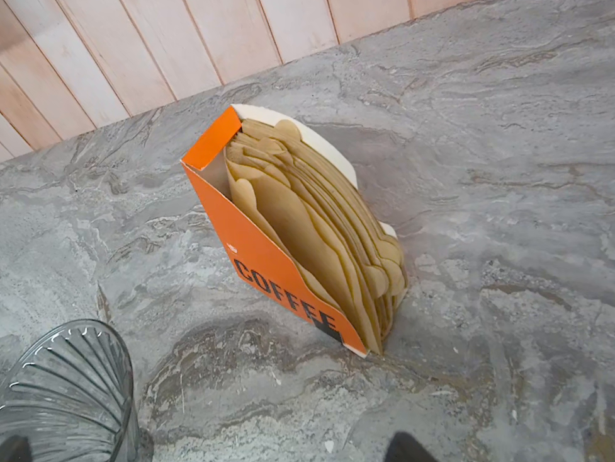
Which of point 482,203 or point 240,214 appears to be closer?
point 240,214

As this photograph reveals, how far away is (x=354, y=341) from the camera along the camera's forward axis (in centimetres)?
26.9

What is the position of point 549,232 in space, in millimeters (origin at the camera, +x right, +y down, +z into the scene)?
(136, 0, 290)

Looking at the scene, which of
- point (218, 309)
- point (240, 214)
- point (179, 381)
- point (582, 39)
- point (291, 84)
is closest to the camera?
point (240, 214)

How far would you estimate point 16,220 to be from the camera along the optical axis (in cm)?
49.8

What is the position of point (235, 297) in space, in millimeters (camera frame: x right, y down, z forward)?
(-58, 49, 327)

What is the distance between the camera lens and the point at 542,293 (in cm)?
27.1

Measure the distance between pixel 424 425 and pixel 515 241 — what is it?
0.391 feet

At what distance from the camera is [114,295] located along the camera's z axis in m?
0.368

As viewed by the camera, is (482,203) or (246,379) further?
(482,203)

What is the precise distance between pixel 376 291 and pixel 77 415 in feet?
0.801

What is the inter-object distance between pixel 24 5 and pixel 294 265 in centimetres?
47.2

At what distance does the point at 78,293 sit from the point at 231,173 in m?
0.248

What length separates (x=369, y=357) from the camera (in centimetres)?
27.4

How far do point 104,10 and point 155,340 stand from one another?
1.191 ft

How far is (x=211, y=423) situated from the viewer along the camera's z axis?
0.905 feet

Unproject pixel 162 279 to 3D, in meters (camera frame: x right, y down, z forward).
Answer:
(-0.131, 0.041, 0.360)

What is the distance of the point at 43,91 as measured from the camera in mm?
522

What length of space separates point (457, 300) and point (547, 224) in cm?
6.9

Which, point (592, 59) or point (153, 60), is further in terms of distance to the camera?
point (153, 60)

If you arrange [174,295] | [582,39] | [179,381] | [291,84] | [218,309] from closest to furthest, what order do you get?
[179,381]
[218,309]
[174,295]
[582,39]
[291,84]

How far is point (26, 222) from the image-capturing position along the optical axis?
491mm

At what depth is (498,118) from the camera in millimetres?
351
